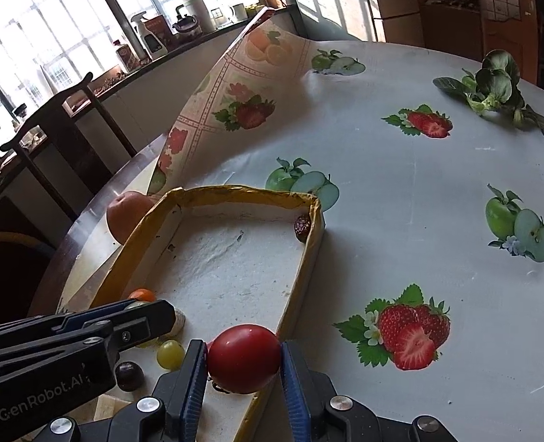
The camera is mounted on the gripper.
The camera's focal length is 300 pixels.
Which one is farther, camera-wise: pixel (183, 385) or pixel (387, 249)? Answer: pixel (387, 249)
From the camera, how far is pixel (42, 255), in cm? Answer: 98.2 centimeters
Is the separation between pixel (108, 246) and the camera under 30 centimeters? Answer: no
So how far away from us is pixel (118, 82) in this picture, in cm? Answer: 105.7 centimeters
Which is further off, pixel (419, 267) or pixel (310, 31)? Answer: pixel (310, 31)
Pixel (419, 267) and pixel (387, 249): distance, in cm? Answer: 3.5 centimeters
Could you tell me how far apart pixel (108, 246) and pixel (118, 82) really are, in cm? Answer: 96.8 centimeters
